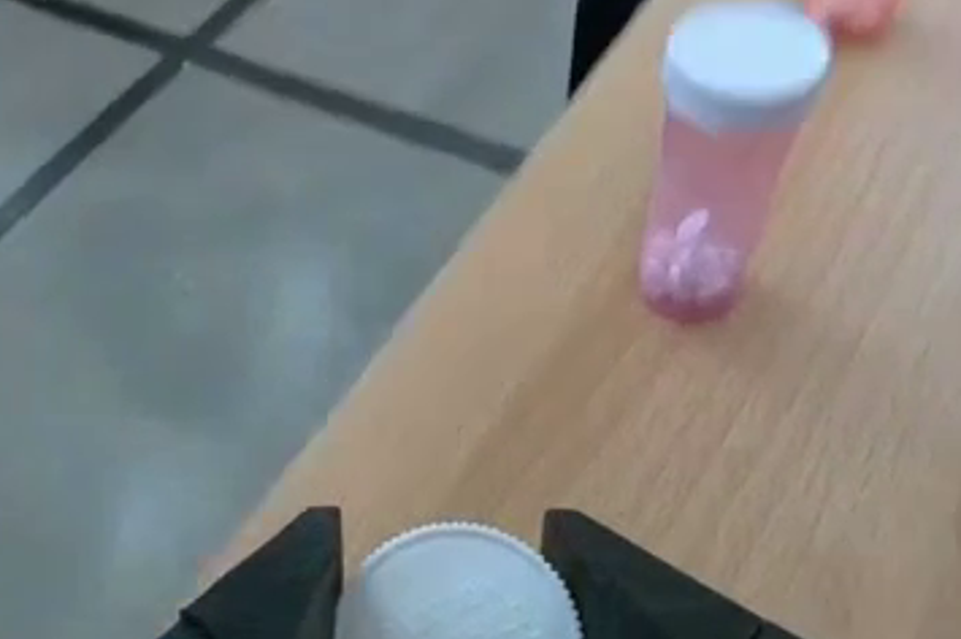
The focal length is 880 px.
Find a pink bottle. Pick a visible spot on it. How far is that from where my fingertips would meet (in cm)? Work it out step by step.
Where the fingertips would meet: pixel (459, 553), depth: about 11.0 cm
Pink bottle: pixel (745, 50), depth: about 14.7 cm
Forward = object depth - fingertip depth = 14.7 - 11.0 = 3.7 cm
Right of the fingertips: about 5.2 cm
Down from the fingertips: about -7.8 cm
Straight-line distance = sqrt(forward^2 + right^2 + down^2) = sqrt(3.7^2 + 5.2^2 + (-7.8)^2) = 10.1 cm
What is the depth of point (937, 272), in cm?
18.3
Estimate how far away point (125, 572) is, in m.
1.24
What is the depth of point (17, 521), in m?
1.30
